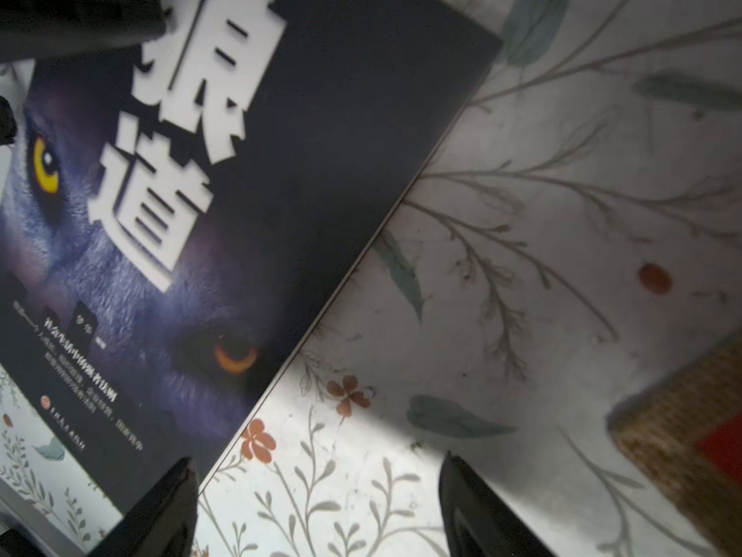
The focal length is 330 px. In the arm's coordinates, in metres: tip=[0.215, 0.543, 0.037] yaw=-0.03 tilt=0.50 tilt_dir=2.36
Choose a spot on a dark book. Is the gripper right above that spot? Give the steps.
Dark book: pixel (219, 156)
Where the gripper would land: (350, 437)
Offset right in the picture ≈ -0.043 m
Offset up in the picture ≈ 0.089 m
Picture right, in the arm's axes = (cos(yaw), sin(yaw)) = (cos(-0.03), sin(-0.03)) = (1.000, -0.030)
Picture up, in the arm's axes = (-sin(yaw), cos(yaw)) = (0.030, 1.000)
Move = offset right × picture right + offset up × picture up = -0.043 × (1.000, -0.030) + 0.089 × (0.030, 1.000) = (-0.040, 0.090) m
Goal = tip + move = (0.215, 0.543) + (-0.040, 0.090) = (0.175, 0.633) m
Distance to move = √((-0.040)² + 0.090²) = 0.098 m
Lined up (within 0.02 m)? 0.098 ≥ 0.02, so no
